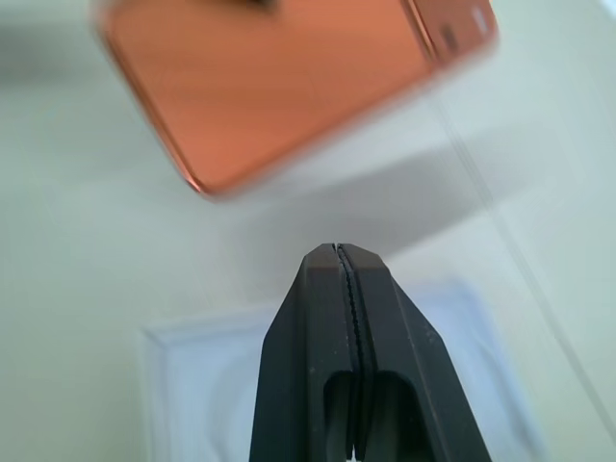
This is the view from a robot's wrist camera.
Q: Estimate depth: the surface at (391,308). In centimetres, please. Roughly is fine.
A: Approx. 7 cm.
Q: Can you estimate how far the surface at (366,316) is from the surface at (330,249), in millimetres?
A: Approx. 24 mm.
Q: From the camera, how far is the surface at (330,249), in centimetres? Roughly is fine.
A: Approx. 9 cm.
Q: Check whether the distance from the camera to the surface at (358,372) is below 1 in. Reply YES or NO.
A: NO.
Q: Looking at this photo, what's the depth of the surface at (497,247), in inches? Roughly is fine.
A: Approx. 11 in.
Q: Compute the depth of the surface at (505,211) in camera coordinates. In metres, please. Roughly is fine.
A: Approx. 0.29 m.
